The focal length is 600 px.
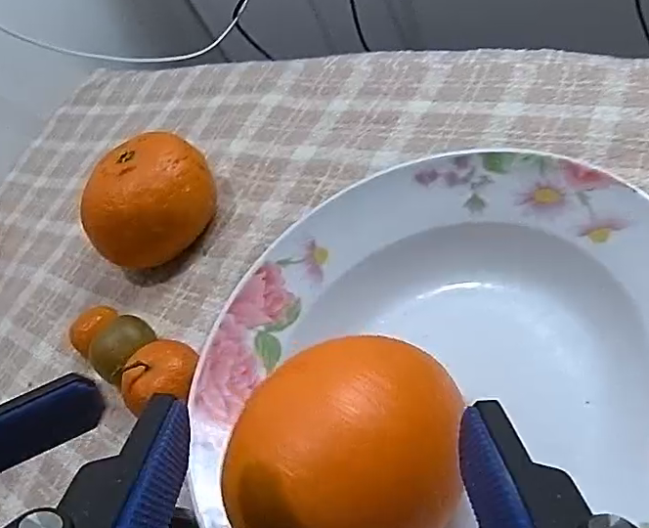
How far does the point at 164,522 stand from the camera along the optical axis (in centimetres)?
9.4

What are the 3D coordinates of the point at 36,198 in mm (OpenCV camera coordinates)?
(-223, -50, 429)

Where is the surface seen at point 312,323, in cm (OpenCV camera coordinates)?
(-0.5, 2.2, 22.9)

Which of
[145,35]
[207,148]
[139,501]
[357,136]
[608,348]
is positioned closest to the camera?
[139,501]

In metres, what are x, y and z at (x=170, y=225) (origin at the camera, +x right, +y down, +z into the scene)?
(-0.075, -0.019, 0.289)

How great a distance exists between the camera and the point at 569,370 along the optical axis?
0.19 m

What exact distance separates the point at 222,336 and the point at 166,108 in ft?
0.83

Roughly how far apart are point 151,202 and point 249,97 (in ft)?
0.41

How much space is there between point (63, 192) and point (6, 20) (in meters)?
0.19

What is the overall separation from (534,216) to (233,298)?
0.12 meters

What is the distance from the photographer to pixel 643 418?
0.515 ft

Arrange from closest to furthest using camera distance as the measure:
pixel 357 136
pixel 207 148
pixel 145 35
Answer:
pixel 357 136 → pixel 207 148 → pixel 145 35

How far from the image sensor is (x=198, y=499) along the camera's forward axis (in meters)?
0.18

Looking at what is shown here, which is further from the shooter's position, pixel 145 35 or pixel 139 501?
pixel 145 35

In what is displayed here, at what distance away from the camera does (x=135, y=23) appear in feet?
1.89

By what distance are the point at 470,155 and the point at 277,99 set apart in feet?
0.56

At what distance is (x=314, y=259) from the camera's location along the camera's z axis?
235mm

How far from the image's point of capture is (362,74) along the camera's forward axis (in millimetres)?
343

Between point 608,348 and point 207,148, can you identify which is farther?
point 207,148

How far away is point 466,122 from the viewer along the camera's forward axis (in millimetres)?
285

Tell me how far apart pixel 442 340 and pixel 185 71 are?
0.32m

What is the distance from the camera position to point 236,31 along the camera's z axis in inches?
24.62
